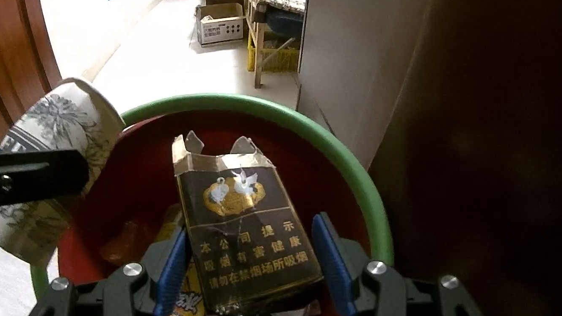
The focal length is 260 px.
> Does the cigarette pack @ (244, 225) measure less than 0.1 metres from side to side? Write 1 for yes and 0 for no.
1
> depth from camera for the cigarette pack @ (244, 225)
Depth: 11.1 centimetres.
